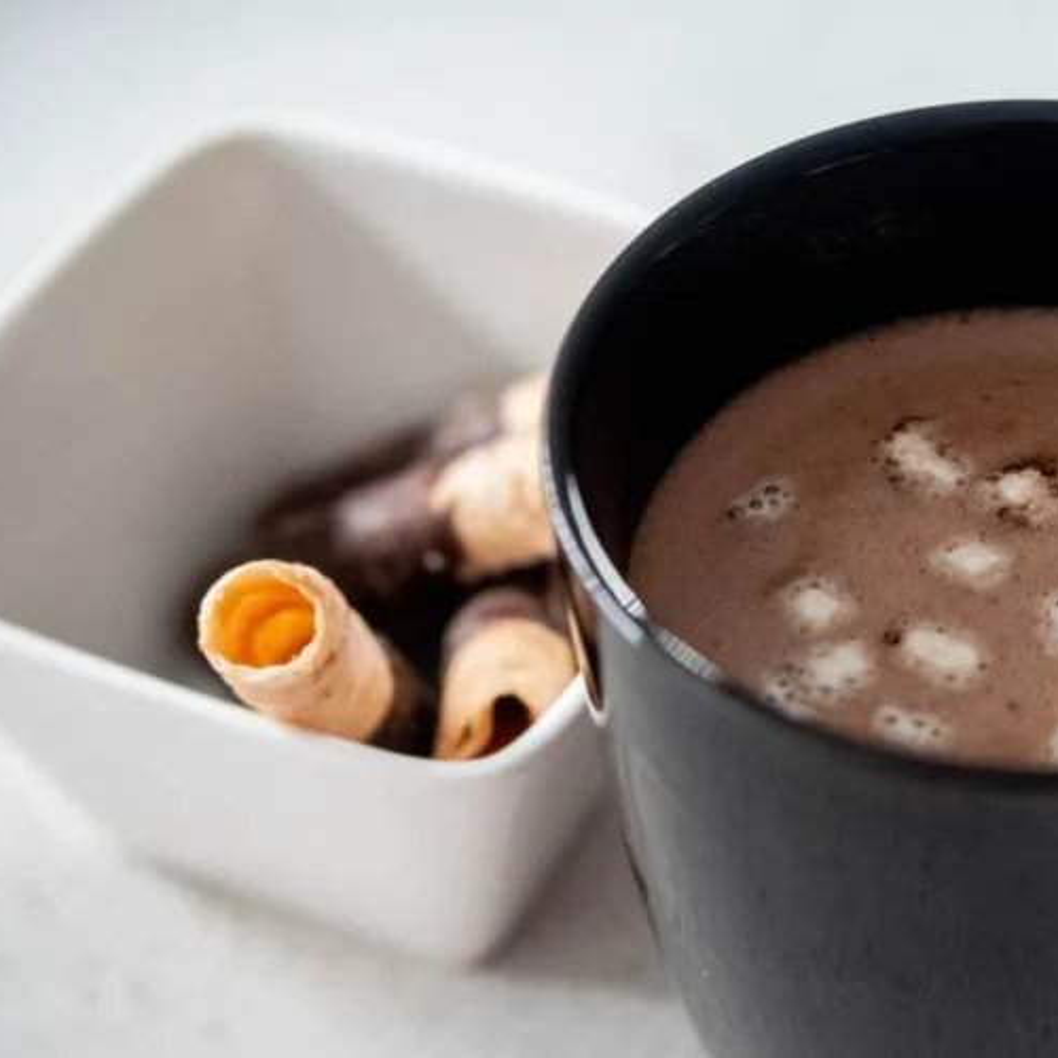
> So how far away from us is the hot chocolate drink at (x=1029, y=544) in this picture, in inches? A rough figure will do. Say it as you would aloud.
eleven inches
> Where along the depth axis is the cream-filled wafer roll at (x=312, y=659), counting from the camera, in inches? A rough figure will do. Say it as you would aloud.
twelve inches
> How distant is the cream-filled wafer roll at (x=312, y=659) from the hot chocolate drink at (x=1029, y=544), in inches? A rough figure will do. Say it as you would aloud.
three inches
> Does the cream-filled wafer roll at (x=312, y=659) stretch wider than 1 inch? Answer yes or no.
no
